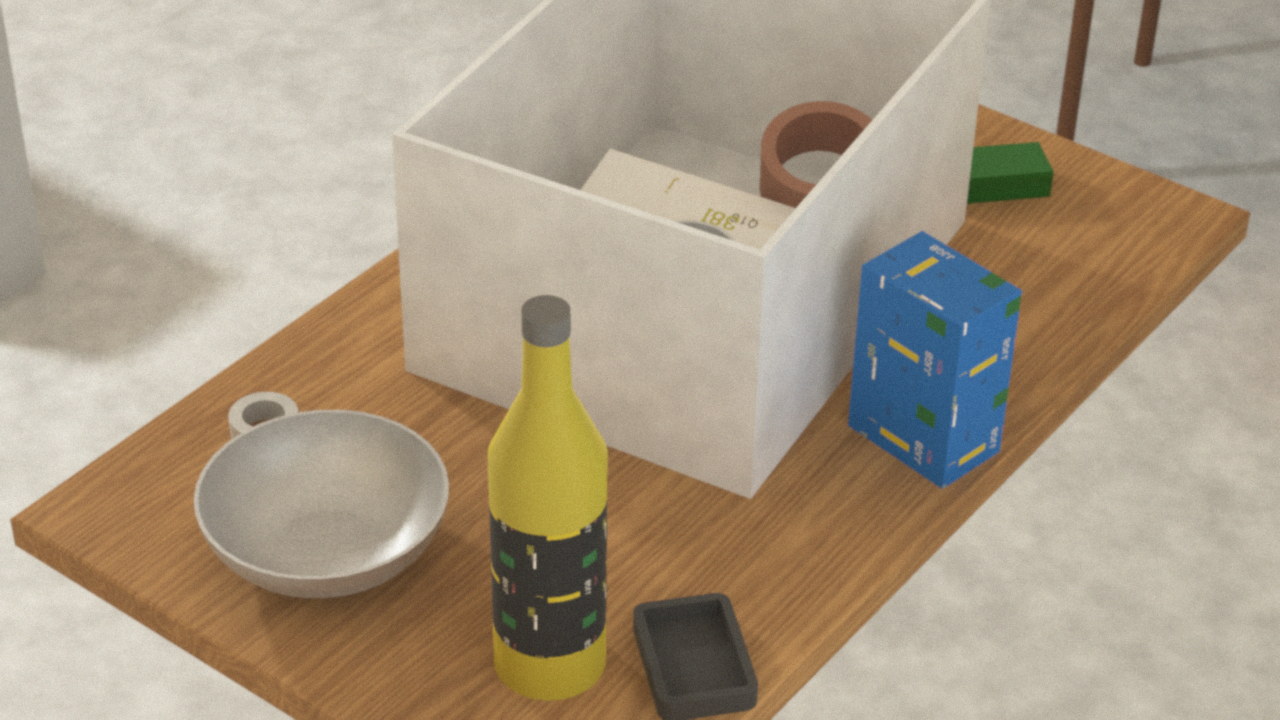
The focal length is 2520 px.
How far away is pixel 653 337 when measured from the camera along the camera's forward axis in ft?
5.90

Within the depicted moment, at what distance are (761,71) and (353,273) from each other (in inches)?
60.96

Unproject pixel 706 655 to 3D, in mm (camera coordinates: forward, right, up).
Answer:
(1714, 45, -201)

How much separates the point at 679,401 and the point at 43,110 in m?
2.32

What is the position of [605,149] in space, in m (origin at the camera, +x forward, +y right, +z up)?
(2.141, -0.029, 0.179)

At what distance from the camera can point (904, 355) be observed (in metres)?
1.82

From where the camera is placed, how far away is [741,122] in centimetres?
216.8

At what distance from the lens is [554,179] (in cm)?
206.9

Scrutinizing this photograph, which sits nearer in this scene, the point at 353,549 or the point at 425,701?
the point at 425,701

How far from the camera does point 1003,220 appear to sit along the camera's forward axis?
6.954 ft

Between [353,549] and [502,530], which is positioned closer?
[502,530]

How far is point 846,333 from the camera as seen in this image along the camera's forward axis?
1923 mm

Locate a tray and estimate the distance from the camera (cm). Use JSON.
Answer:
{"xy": [694, 657], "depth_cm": 171.2}

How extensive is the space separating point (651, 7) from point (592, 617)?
67.2 centimetres

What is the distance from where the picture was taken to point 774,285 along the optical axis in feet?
5.71

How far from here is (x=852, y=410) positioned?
189.5 centimetres

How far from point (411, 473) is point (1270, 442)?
1.81 metres

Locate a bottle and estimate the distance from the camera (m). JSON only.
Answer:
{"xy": [548, 522], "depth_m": 1.582}

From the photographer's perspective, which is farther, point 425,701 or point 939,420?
point 939,420
